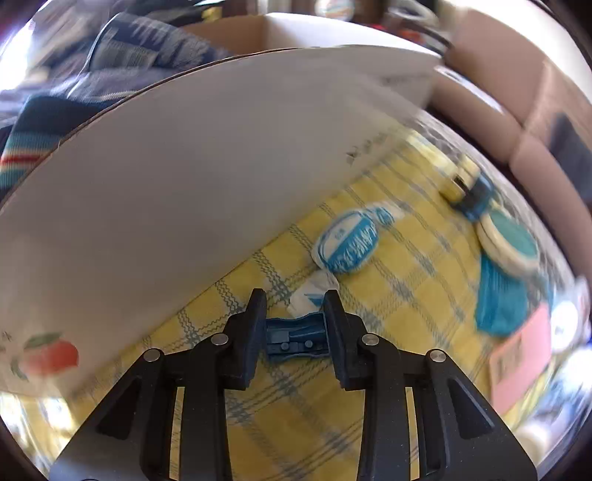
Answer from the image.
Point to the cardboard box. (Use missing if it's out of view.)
<192, 177>
